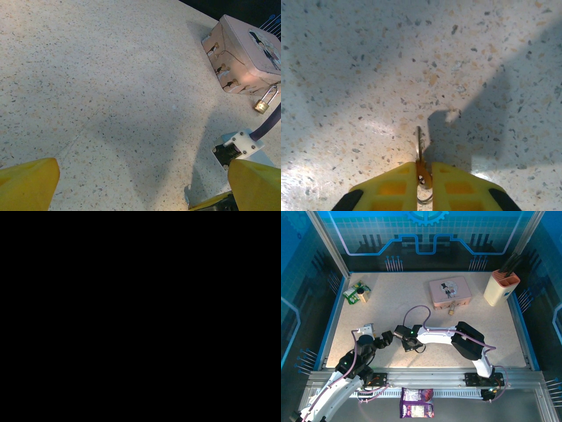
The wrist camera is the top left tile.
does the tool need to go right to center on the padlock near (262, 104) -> yes
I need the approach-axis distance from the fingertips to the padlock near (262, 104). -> 310 mm
